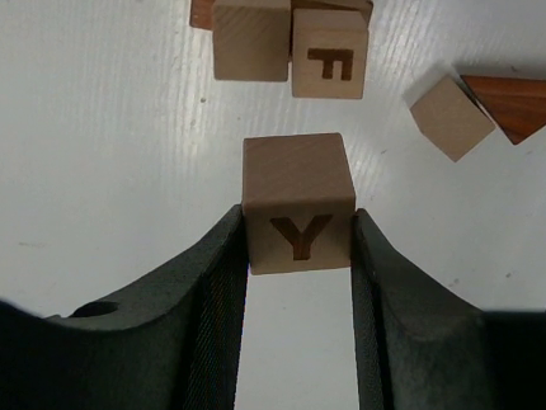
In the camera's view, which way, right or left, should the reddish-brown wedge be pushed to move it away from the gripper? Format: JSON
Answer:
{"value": "right"}
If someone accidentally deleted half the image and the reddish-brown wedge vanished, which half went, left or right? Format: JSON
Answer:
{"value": "right"}
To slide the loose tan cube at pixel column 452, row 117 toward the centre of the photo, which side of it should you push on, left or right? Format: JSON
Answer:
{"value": "right"}
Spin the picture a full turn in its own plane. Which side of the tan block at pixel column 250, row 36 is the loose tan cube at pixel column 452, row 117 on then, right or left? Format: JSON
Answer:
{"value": "right"}
